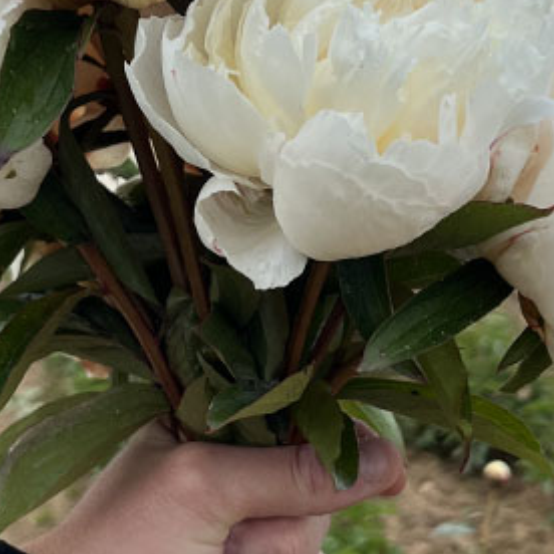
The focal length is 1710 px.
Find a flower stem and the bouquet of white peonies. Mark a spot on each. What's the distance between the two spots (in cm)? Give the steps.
Flower stem: at (141, 141), depth ≈ 60.4 cm
Bouquet of white peonies: at (241, 167), depth ≈ 53.7 cm
Gap across the image ≈ 3.8 cm
Depth gap = 60.4 − 53.7 = 6.7 cm
Total distance = √(gap across the image² + depth gap²) = √(3.8² + 6.7²) = 7.7 cm
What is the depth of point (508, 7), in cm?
53.3
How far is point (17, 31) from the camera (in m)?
0.549
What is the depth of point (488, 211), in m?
0.539
